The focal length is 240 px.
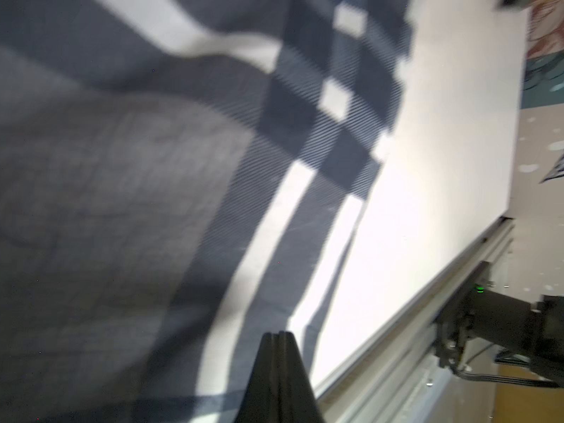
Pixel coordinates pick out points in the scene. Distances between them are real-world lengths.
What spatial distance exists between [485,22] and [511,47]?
0.134 meters

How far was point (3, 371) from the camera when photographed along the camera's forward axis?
0.069m

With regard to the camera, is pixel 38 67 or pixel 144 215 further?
pixel 144 215

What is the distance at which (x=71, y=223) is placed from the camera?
7.2 centimetres

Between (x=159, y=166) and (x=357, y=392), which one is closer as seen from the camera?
(x=159, y=166)

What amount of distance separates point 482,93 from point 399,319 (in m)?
0.289

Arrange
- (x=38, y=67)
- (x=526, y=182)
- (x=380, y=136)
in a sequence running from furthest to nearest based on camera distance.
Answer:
(x=526, y=182)
(x=380, y=136)
(x=38, y=67)

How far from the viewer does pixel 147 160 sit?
3.14 inches

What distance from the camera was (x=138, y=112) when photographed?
75 millimetres

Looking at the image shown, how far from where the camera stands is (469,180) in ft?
1.026

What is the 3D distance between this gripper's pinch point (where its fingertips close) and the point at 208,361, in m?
0.038

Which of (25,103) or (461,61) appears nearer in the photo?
(25,103)

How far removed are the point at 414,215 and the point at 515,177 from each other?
0.487 meters

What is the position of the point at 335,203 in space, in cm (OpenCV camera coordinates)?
(3.1, -0.4, 13.9)

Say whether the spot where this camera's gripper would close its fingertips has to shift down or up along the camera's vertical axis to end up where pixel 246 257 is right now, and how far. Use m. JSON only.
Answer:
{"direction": "up", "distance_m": 0.029}

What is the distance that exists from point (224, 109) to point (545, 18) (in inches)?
26.62

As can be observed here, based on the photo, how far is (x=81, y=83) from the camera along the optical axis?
0.066 meters

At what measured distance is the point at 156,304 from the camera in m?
0.092

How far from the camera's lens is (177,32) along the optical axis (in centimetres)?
7.7

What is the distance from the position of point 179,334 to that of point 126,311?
0.077 feet

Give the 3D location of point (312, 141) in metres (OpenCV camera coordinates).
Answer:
(0.015, -0.032, 0.115)

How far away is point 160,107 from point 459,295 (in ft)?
1.303

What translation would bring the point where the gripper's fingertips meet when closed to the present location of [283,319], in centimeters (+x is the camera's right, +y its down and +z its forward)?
(0.2, 0.7, 3.6)

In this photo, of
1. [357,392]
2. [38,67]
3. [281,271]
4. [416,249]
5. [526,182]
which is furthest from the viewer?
[526,182]

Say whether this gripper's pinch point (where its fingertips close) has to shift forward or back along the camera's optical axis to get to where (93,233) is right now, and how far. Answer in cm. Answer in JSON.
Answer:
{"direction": "back", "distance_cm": 2.0}

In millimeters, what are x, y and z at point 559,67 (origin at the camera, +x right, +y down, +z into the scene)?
(507, -247, 433)

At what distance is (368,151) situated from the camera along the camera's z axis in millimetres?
144
